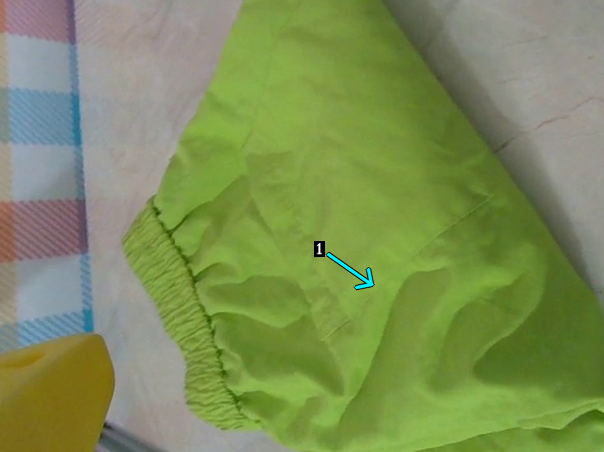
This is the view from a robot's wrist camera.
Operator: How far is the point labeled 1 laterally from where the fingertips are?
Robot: 0.8 centimetres to the right.
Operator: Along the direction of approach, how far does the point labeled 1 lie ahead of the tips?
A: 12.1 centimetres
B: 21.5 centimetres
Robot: A
